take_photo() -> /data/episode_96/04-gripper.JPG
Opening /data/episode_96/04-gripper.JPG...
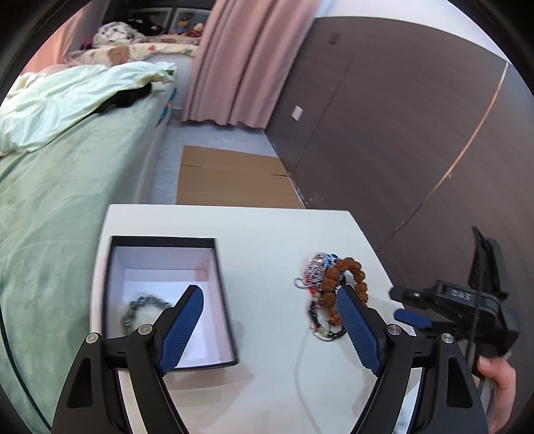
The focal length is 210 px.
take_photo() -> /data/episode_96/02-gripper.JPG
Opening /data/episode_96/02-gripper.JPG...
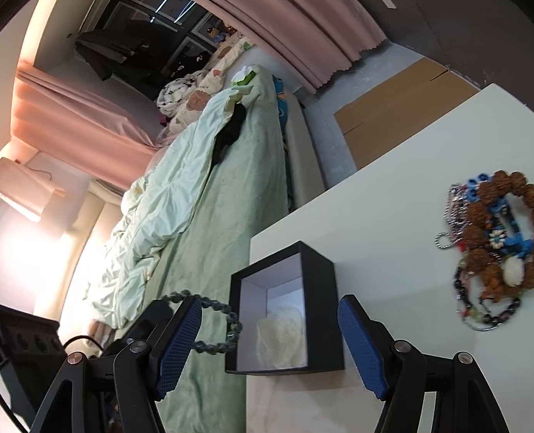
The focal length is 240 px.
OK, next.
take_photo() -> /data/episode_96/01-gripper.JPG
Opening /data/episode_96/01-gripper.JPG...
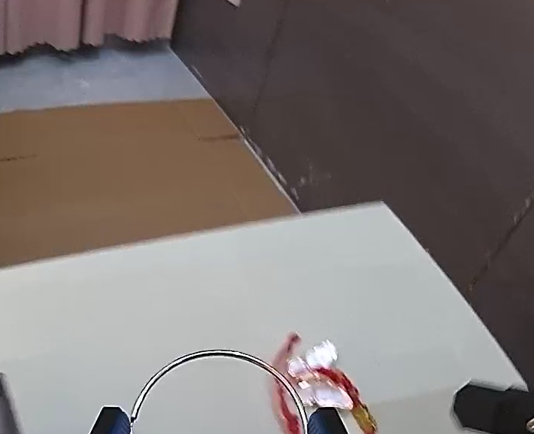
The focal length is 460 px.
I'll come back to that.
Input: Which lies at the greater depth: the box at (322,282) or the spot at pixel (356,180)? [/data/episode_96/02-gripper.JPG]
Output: the spot at pixel (356,180)
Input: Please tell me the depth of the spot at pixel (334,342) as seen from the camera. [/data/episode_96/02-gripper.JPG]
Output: 17.6 cm
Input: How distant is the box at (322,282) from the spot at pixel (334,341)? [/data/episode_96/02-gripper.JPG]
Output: 5.7 cm
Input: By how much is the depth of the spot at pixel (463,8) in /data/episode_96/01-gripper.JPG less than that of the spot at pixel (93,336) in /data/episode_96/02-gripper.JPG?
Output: 32.3 cm
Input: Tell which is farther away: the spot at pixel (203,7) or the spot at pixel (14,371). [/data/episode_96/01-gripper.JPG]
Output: the spot at pixel (203,7)
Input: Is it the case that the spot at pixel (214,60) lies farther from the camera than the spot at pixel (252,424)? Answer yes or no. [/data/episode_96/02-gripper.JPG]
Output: yes
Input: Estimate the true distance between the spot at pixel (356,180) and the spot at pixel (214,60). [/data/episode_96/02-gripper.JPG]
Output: 233.6 cm
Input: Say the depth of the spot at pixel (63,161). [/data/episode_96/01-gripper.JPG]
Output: 102.4 cm
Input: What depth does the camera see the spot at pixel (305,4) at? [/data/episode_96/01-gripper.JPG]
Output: 98.1 cm
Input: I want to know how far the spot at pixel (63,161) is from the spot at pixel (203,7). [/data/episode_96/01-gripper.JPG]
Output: 73.7 cm
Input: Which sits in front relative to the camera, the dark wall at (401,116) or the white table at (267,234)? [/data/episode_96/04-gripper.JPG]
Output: the white table
